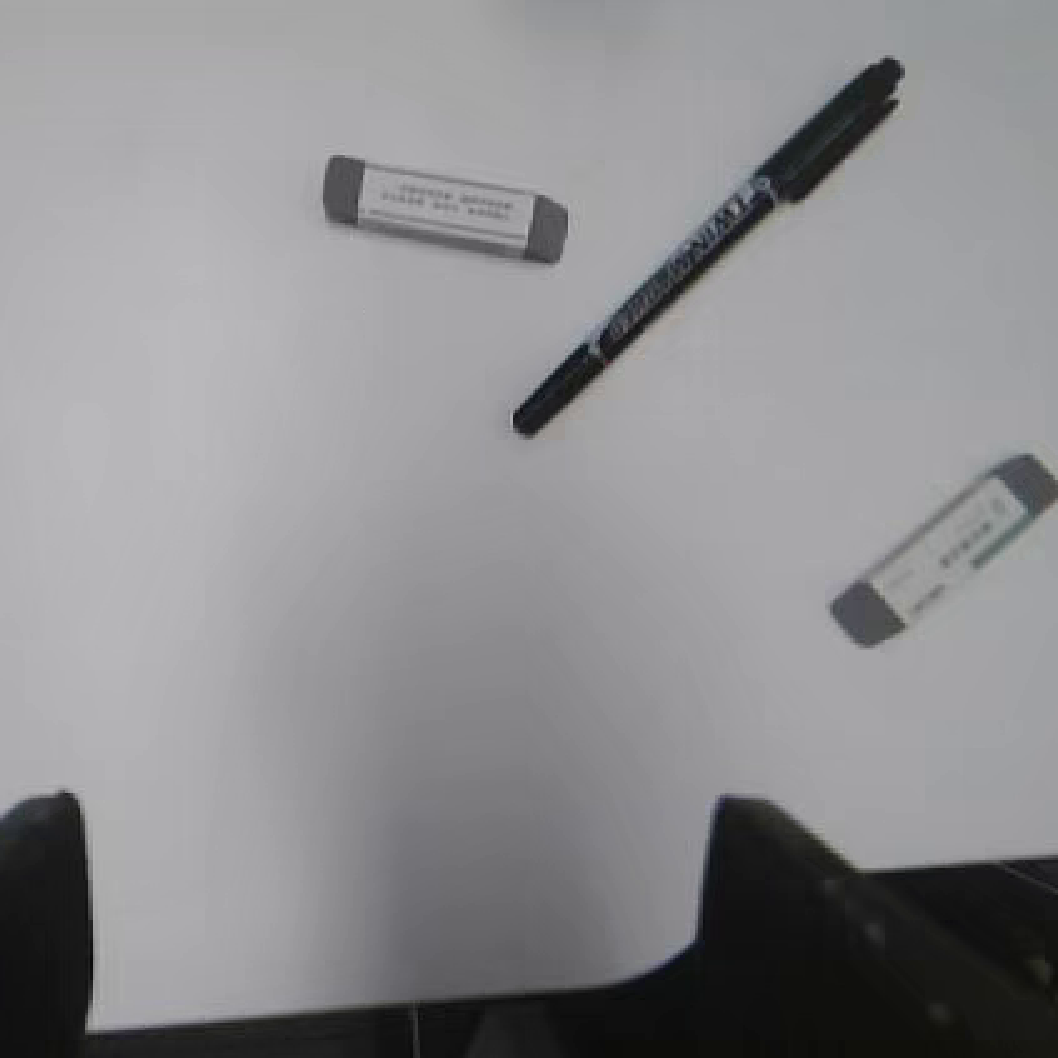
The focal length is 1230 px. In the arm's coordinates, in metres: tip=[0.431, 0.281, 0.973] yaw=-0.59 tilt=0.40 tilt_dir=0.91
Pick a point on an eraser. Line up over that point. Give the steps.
Eraser: pixel (491, 218)
Where the gripper would land: (356, 710)
Gap right in the image ≈ 0.034 m
Gap up in the image ≈ 0.130 m
Image right, in the arm's axes = (cos(yaw), sin(yaw)) = (cos(-0.59), sin(-0.59)) = (0.831, -0.556)
Image up, in the arm's axes = (-sin(yaw), cos(yaw)) = (0.556, 0.831)
Move = gap right · image right + gap up · image up = 0.034 · (0.831, -0.556) + 0.130 · (0.556, 0.831) = (0.101, 0.089) m
New position = tip + move = (0.431, 0.281) + (0.101, 0.089) = (0.532, 0.370) m
Length of the move = √(0.101² + 0.089²) = 0.135 m
Lined up before moving (within 0.02 m)? 0.135 ≥ 0.02, so no
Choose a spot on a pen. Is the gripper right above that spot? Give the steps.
Pen: pixel (861, 106)
Where the gripper would land: (356, 710)
Gap right in the image ≈ 0.131 m
Gap up in the image ≈ 0.160 m
Image right, in the arm's axes = (cos(yaw), sin(yaw)) = (cos(-0.59), sin(-0.59)) = (0.831, -0.556)
Image up, in the arm's axes = (-sin(yaw), cos(yaw)) = (0.556, 0.831)
Move = gap right · image right + gap up · image up = 0.131 · (0.831, -0.556) + 0.160 · (0.556, 0.831) = (0.198, 0.060) m
New position = tip + move = (0.431, 0.281) + (0.198, 0.060) = (0.629, 0.341) m
Length of the move = √(0.198² + 0.060²) = 0.207 m
Lined up (within 0.02 m)? 0.207 ≥ 0.02, so no
